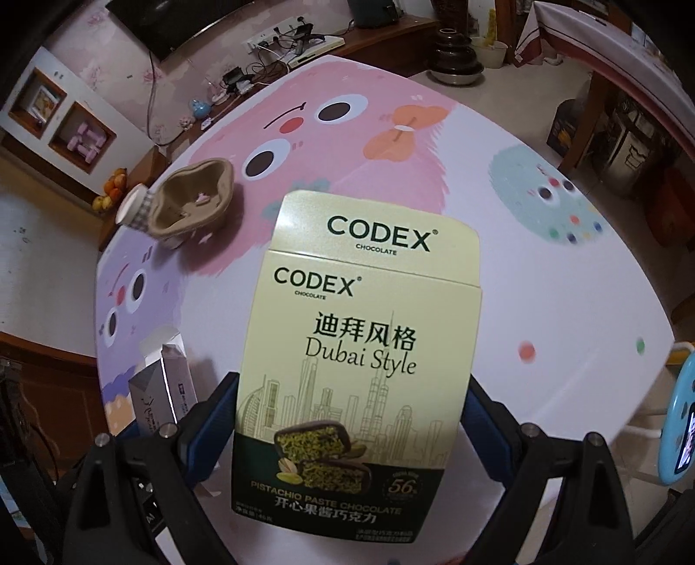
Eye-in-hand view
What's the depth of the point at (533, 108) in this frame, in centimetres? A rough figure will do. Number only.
89
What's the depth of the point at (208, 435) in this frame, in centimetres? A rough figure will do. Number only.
7
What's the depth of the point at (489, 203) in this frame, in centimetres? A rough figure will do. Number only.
18
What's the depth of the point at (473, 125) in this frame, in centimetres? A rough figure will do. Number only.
20
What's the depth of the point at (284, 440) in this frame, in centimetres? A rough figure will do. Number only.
9
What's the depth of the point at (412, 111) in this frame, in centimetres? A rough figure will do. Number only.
23
